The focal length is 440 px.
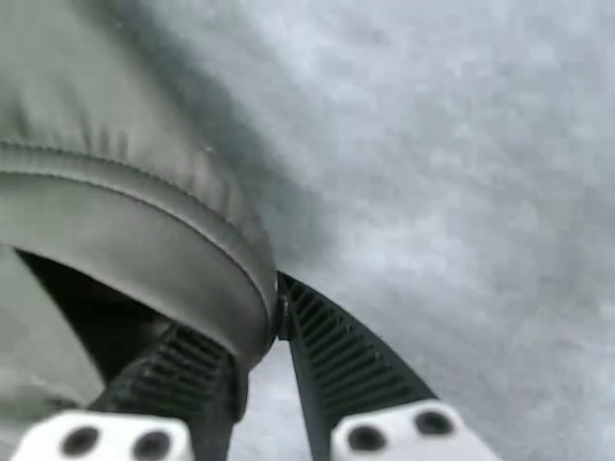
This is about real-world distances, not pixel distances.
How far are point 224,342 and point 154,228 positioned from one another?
0.103 ft

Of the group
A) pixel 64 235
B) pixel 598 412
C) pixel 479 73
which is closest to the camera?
pixel 64 235

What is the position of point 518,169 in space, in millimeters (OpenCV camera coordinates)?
(67, -17, 135)

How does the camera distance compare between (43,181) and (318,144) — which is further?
(318,144)

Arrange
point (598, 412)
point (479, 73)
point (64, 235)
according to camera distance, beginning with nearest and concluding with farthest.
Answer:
point (64, 235), point (479, 73), point (598, 412)

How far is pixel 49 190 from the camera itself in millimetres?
96

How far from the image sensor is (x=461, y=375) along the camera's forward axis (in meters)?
0.170

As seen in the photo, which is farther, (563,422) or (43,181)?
(563,422)

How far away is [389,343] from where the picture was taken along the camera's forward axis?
0.164 meters

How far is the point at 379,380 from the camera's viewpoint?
0.295 ft

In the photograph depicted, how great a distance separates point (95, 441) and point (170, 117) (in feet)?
0.230

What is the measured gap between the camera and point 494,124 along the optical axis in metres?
0.130

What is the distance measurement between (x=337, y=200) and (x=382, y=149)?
0.070 ft

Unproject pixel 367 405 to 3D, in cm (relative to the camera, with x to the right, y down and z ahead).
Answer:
(1.3, 3.5, 8.5)

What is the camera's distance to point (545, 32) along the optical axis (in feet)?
0.392

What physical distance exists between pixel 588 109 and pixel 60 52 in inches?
5.58

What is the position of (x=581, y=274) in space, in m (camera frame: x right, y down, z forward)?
(0.095, 0.017, 0.149)

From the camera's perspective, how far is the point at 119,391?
0.276ft

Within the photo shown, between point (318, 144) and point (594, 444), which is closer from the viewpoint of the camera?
point (318, 144)

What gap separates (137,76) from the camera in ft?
0.343

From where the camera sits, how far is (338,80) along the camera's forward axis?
0.126 m
